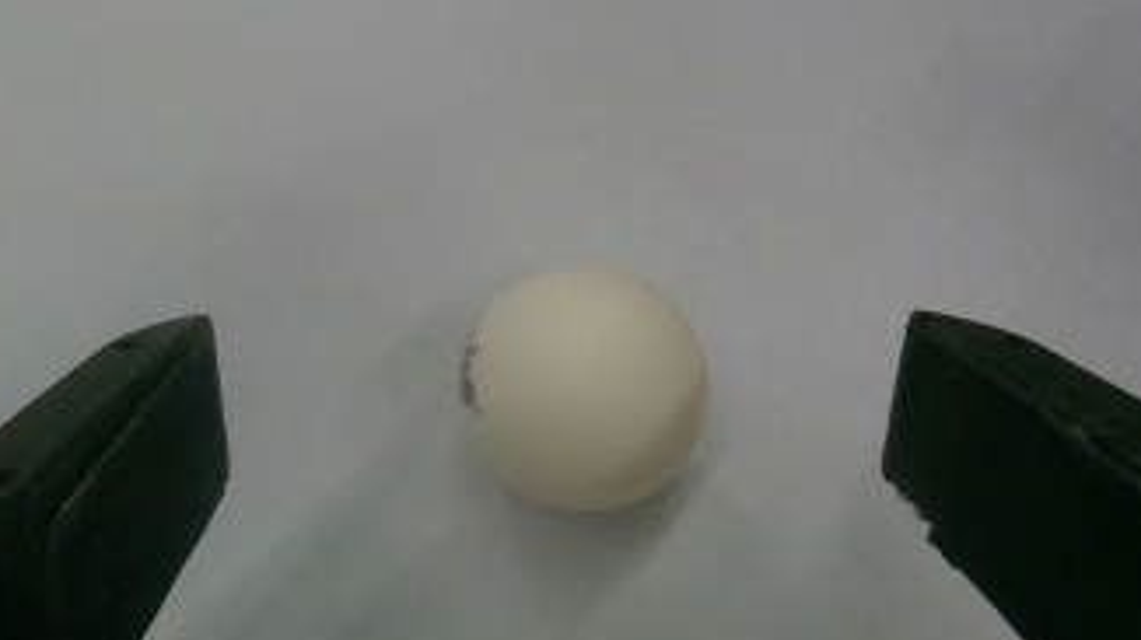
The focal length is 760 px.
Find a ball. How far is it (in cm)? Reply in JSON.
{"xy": [586, 389], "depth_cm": 11.0}
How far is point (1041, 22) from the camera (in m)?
0.250
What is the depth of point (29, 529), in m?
0.056
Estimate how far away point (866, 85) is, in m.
0.219
